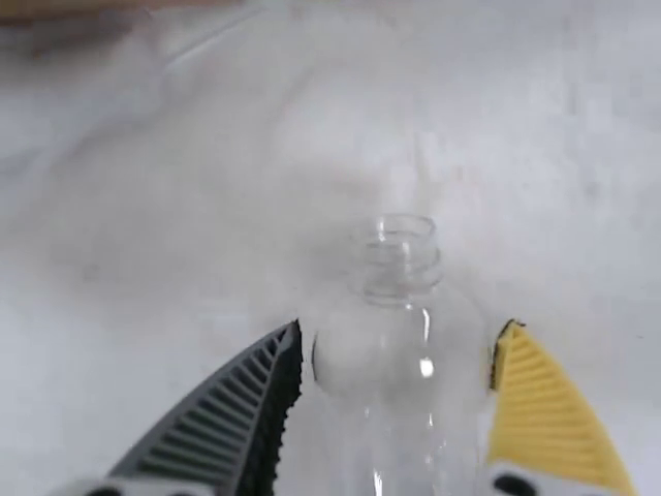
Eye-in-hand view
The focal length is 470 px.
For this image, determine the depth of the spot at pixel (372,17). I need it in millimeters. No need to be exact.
Around 114 mm.
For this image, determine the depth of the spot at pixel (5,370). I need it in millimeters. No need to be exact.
Around 157 mm.
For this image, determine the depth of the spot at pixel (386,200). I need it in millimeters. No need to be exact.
Around 134 mm.
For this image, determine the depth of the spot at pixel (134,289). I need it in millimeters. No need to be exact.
Around 146 mm.
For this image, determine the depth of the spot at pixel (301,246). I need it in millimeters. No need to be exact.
Around 140 mm.
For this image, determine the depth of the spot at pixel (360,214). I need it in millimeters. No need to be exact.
Around 136 mm.
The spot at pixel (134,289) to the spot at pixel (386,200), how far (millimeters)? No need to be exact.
Around 83 mm.
